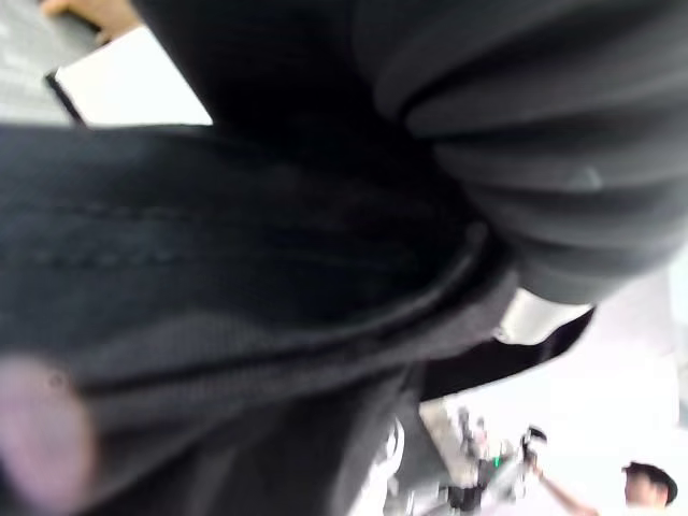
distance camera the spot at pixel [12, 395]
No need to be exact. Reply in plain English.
By my estimate, the spot at pixel [12, 395] is 6 cm from the camera.
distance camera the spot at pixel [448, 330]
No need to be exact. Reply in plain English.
By my estimate, the spot at pixel [448, 330] is 8 cm from the camera.
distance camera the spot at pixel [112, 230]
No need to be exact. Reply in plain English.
By my estimate, the spot at pixel [112, 230] is 7 cm from the camera.
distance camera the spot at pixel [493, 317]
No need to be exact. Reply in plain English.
By my estimate, the spot at pixel [493, 317] is 9 cm from the camera.
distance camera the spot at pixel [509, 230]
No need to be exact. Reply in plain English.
By my estimate, the spot at pixel [509, 230] is 8 cm from the camera.
